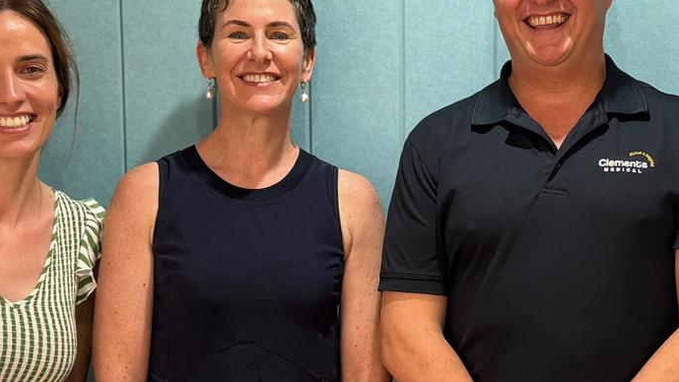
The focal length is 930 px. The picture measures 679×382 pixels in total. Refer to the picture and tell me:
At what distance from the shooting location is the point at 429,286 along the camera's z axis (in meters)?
1.66

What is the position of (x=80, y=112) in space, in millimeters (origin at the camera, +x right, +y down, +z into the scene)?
(-595, -181, 2205)

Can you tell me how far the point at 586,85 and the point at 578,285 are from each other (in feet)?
1.25

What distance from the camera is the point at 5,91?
70.2 inches

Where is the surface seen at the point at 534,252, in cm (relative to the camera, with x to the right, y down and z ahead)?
(34, 11, 161)

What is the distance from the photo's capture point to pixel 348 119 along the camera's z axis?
2107 mm

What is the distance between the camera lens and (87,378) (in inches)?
84.4

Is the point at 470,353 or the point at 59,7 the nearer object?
the point at 470,353

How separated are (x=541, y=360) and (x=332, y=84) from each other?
83 cm

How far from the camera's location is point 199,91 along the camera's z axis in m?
2.16

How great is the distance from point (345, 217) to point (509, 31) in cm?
50

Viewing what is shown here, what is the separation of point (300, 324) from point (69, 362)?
0.44 metres

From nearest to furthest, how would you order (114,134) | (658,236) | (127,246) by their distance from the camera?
(658,236)
(127,246)
(114,134)

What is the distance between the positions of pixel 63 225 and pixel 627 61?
123 cm

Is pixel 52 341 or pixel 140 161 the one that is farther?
pixel 140 161

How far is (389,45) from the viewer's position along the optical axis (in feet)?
6.80

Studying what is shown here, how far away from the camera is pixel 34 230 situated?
1874 millimetres

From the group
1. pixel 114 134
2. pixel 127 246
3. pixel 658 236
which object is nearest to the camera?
pixel 658 236

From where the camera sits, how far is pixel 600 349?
1589 mm

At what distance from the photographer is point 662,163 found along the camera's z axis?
159 cm

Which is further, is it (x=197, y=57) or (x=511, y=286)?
(x=197, y=57)

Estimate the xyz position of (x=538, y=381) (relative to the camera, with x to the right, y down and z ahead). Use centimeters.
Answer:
(35, 34, 161)

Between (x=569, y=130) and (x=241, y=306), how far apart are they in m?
0.70
